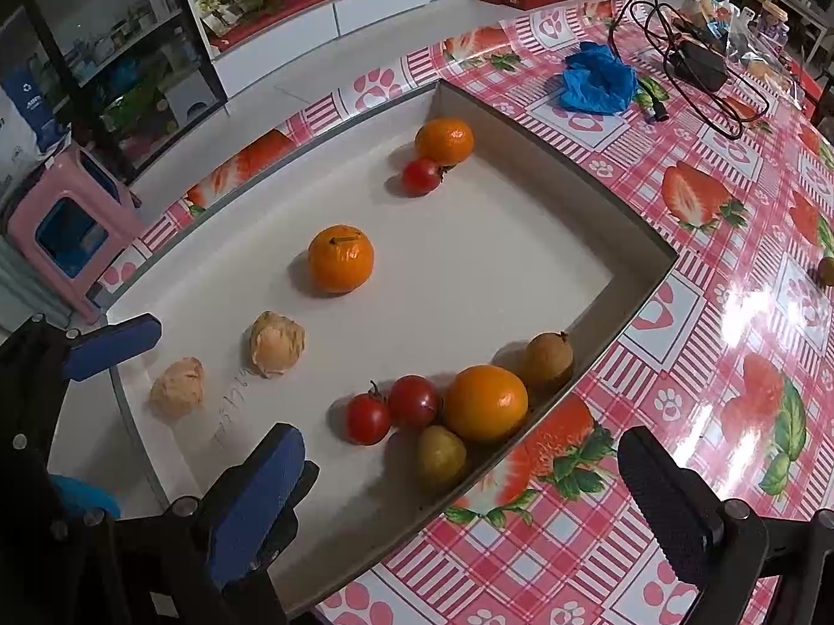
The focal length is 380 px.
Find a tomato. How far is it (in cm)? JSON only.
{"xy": [421, 175], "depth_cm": 21.7}
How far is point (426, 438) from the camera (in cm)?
15.1
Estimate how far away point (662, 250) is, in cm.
18.6
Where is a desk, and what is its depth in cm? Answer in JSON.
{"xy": [729, 242], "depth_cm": 22.8}
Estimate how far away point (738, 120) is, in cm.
29.3
